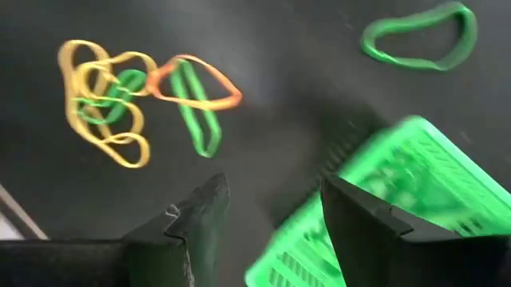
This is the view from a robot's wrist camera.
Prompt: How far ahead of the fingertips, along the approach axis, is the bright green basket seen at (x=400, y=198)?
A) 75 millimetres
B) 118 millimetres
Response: A) 75 millimetres

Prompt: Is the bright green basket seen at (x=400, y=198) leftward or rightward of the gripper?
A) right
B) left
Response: A) right

